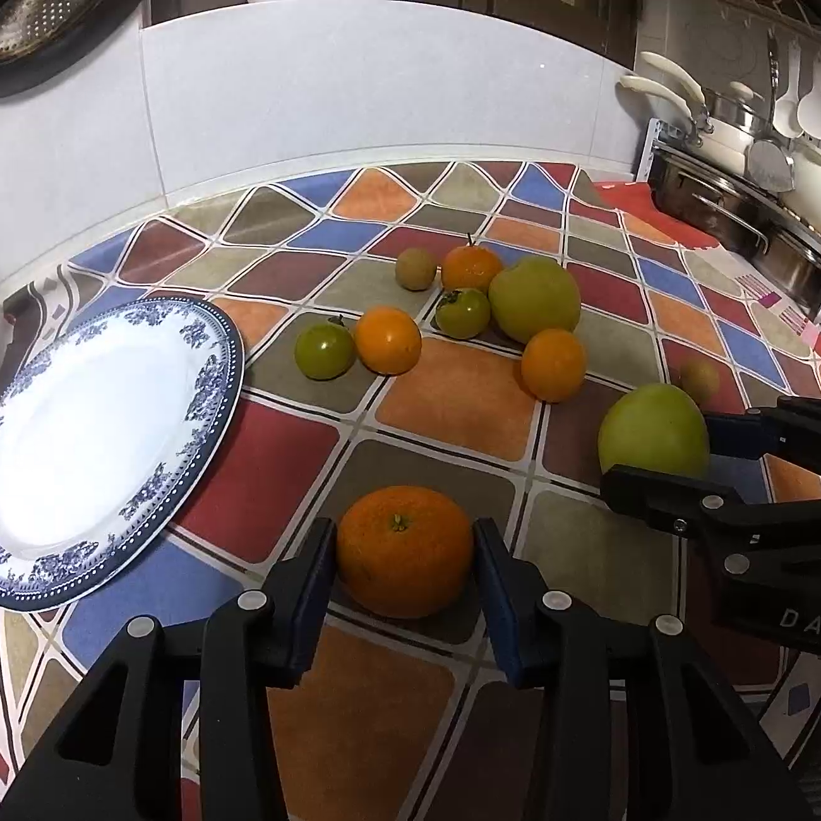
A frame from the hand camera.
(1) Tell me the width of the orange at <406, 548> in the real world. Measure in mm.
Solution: Maybe 38 mm.
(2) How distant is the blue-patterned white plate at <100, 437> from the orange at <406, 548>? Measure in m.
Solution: I get 0.173 m.
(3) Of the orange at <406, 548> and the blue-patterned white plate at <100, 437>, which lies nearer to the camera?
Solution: The orange is in front.
